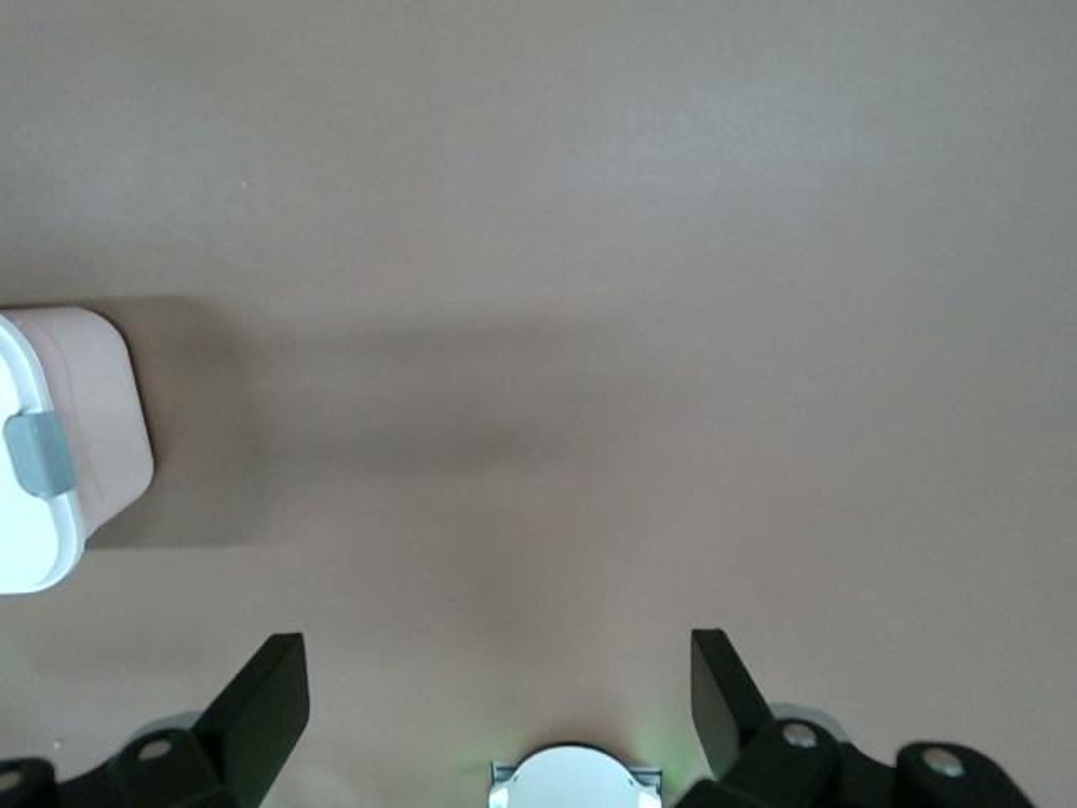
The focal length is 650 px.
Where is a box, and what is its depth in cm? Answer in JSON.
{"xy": [68, 421], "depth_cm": 51.4}
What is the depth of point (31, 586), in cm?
51.6
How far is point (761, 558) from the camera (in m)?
0.619
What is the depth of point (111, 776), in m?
0.100
